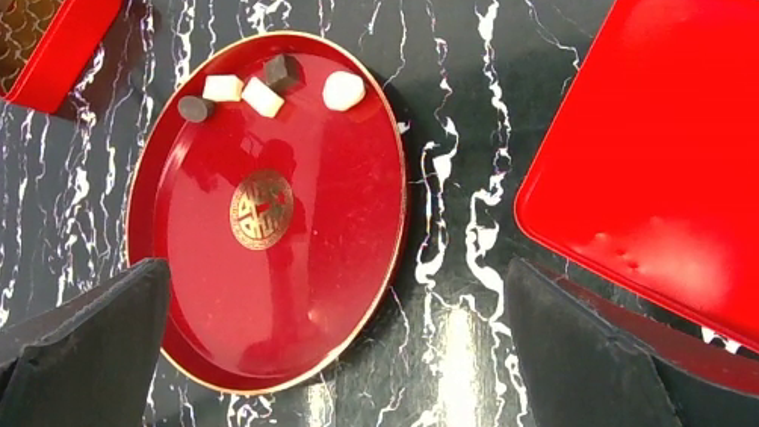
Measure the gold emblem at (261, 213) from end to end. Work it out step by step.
True span ~ 6.9 cm
Opposite edges: (261, 170), (261, 249)
Span in the image = 249 - 170 = 79 px
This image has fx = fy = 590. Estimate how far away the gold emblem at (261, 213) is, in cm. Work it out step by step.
Distance from the camera = focal length * true span / span in the image = 590 * 6.9 / 79 = 51.5 cm
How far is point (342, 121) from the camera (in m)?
0.48
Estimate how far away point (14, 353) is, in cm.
8.6
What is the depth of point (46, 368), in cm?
8.8
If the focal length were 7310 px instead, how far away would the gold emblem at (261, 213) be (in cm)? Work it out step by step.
Distance from the camera = focal length * true span / span in the image = 7310 * 6.9 / 79 = 638.5 cm
